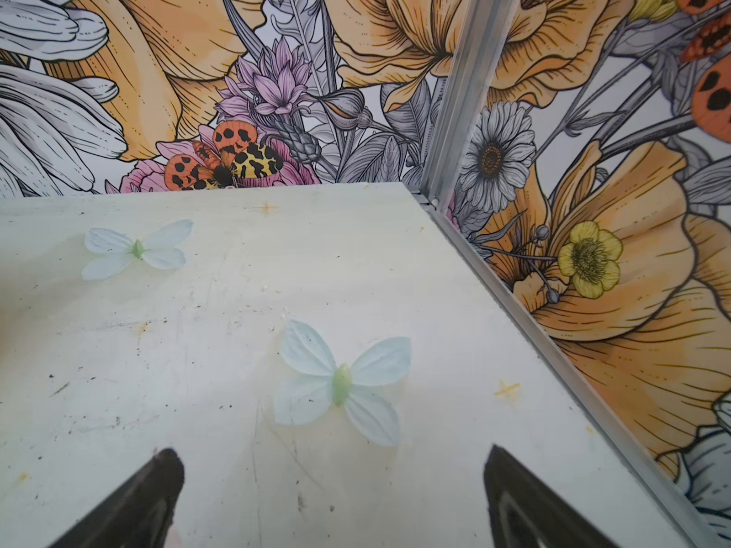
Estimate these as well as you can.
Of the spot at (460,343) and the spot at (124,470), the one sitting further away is the spot at (460,343).
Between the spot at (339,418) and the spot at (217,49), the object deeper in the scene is the spot at (217,49).
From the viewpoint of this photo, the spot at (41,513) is 13.5 centimeters away.
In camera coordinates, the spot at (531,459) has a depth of 20.3 centimeters.
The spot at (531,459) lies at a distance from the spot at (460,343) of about 8.7 centimeters.
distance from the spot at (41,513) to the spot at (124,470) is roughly 3.9 centimeters
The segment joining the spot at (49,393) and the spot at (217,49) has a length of 33.7 centimeters.
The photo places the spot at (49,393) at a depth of 17.6 centimeters.
